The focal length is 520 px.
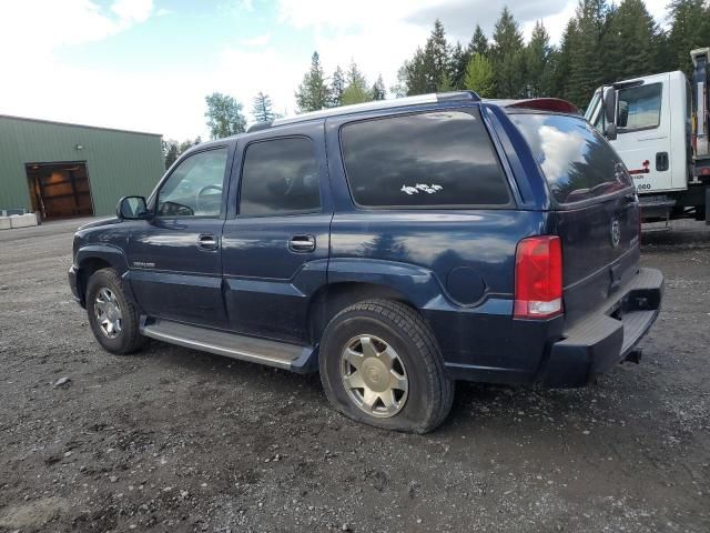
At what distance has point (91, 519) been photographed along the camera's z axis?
8.04ft

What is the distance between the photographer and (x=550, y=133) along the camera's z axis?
9.75ft

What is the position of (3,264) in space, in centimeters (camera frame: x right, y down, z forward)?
(-821, -4, 1207)

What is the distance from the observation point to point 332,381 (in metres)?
3.21

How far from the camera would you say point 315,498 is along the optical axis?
2.52 m

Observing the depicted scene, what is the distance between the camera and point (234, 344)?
3648mm

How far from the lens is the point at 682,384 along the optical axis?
3443mm

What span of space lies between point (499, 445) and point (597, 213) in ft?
4.58

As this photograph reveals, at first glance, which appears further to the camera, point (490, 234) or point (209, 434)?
point (209, 434)

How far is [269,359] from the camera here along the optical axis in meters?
3.36

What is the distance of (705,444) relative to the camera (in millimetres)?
2732

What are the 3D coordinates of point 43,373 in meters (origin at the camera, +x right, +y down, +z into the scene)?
(-2.69, 0.93, 4.46)

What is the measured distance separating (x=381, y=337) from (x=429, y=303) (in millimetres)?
379

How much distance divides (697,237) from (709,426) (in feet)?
25.5

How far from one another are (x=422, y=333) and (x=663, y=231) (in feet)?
30.3

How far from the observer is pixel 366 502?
2.46 meters

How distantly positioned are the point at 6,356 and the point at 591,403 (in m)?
5.20

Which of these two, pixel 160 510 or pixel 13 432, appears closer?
pixel 160 510

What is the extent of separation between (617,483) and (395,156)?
6.61 feet

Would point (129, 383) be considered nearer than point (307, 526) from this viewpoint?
No

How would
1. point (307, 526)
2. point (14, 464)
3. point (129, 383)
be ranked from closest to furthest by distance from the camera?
1. point (307, 526)
2. point (14, 464)
3. point (129, 383)

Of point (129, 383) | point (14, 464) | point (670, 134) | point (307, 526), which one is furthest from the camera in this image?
point (670, 134)

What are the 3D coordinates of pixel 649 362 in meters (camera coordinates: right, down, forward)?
(2.20, 0.72, 3.85)
